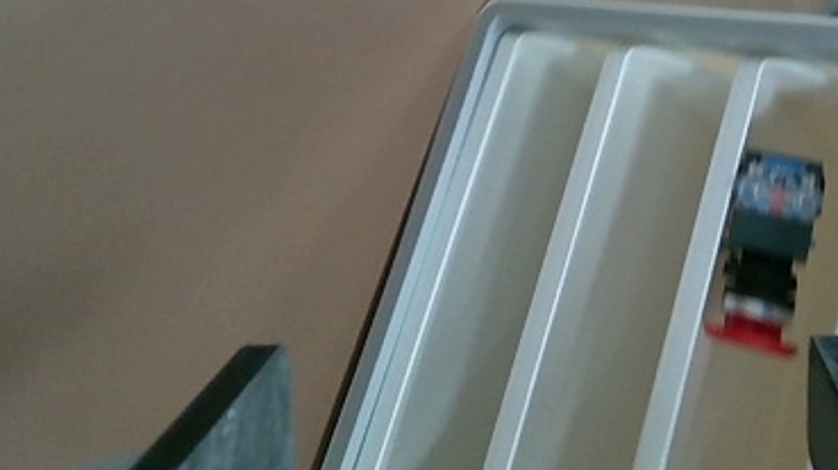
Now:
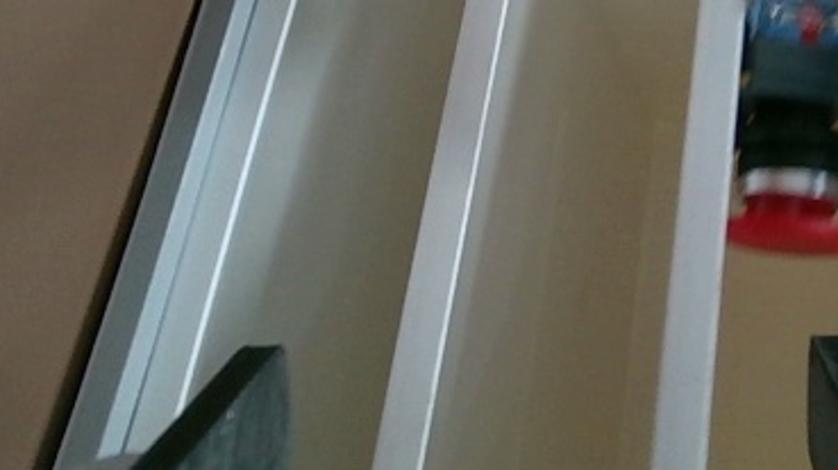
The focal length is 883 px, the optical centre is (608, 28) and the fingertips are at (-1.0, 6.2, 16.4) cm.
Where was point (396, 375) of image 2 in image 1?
[500, 417]
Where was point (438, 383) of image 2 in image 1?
[524, 424]
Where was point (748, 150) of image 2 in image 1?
[731, 281]
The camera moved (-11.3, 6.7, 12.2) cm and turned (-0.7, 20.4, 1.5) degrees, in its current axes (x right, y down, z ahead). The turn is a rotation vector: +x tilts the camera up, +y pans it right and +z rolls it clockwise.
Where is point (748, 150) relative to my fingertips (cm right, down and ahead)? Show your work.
Match in image 1: (731, 281)
Lens distortion: small
Corrected for the turn = (731, 281) rotated by (0.7, -20.4, -1.5) degrees = (420, 273)
Parallax in x = 420 − 748 = -328 px
Pixels from centre = 420 − 608 = -188 px
Depth = (focal length × move right − pixels from centre × move ahead) / parallax = (883 × (-11.3) − (-188) × 12.2) / (-328) = (-9977.9 − (-2293.6)) / (-328) = -7684.3 / (-328) = 23.4 cm
Right of the camera = (x − centre x) × depth / focal length = (748 − 608) × 23.4 / 883 = 3.7 cm
Down from the camera = (y − centre y) × depth / focal length = (150 − 28) × 23.4 / 883 = 3.2 cm
Offset = (right, down, depth) − fingertips = (3.7, 3.2, 23.4) − (-1.0, 6.2, 16.4) = (4.7, -3.0, 7.0) cm
Between the fingers? no
